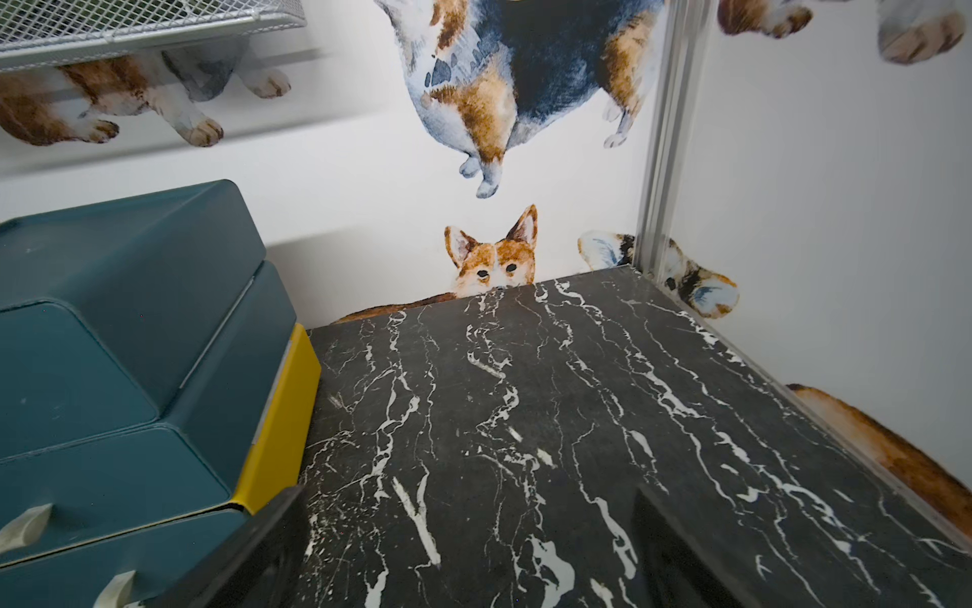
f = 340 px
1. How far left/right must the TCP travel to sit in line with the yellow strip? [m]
0.160 m to the left
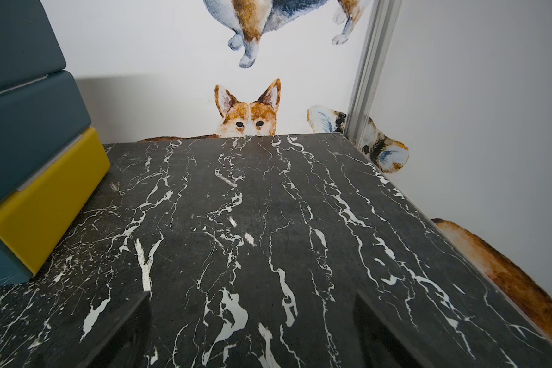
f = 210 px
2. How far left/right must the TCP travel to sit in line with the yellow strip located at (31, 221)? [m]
0.228 m to the left
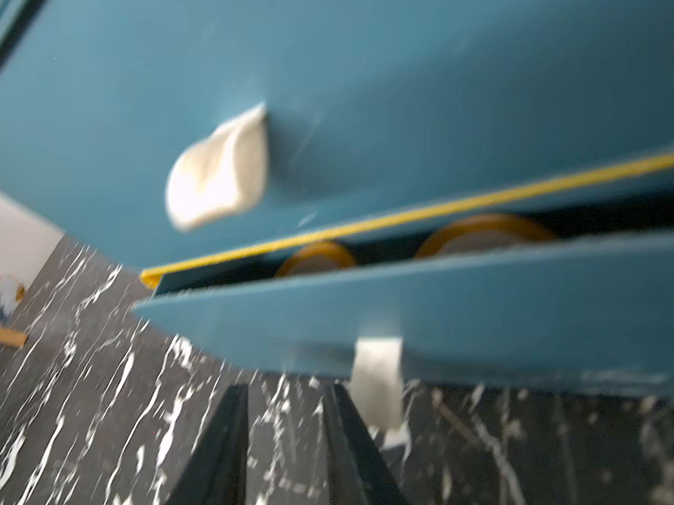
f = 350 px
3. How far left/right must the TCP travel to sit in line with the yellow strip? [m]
0.052 m to the right
